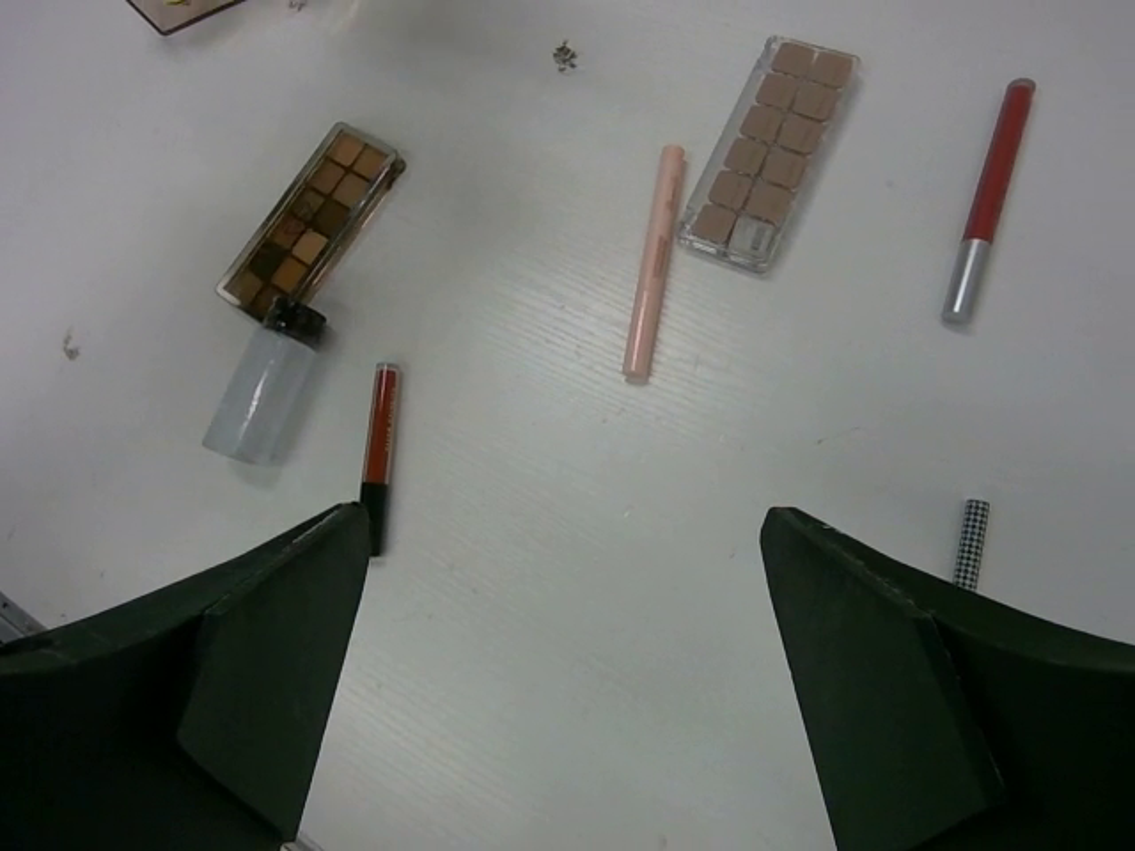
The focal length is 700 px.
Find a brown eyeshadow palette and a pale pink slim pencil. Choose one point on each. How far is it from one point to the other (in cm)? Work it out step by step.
Brown eyeshadow palette: pixel (352, 169), depth ~ 41.8 cm
Pale pink slim pencil: pixel (671, 167), depth ~ 37.3 cm
Difference in the image plane ~ 18.5 cm
Depth difference = 41.8 - 37.3 = 4.5 cm
Distance = sqrt(difference in the image plane**2 + depth difference**2) = sqrt(18.5**2 + 4.5**2) = 19.0 cm
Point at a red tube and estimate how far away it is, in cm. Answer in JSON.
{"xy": [990, 194], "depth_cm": 33.4}
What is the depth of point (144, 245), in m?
0.44
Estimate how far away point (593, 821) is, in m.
0.31
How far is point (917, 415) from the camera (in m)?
0.33
